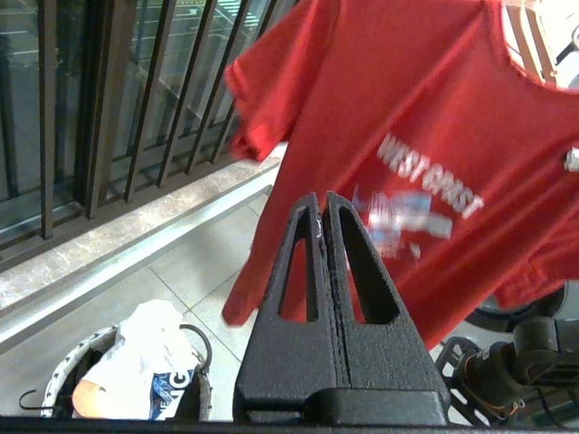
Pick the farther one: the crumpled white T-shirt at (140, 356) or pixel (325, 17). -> crumpled white T-shirt at (140, 356)
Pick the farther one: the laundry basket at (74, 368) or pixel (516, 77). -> laundry basket at (74, 368)
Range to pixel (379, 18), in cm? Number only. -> 39.8
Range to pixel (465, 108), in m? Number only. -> 0.405
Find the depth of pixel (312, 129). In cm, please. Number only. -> 47.2
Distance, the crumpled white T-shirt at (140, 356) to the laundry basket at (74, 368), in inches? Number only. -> 6.4
